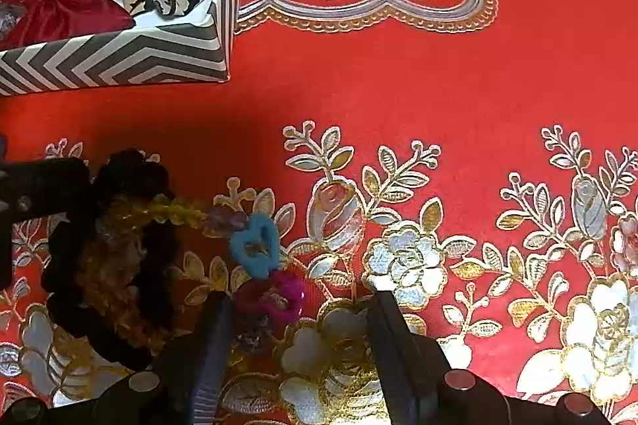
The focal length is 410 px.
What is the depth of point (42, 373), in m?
0.125
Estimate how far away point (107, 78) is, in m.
0.147
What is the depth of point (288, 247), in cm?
13.4
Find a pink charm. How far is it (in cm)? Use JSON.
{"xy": [276, 296], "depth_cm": 12.9}
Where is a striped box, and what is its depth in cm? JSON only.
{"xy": [174, 53], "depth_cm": 12.9}
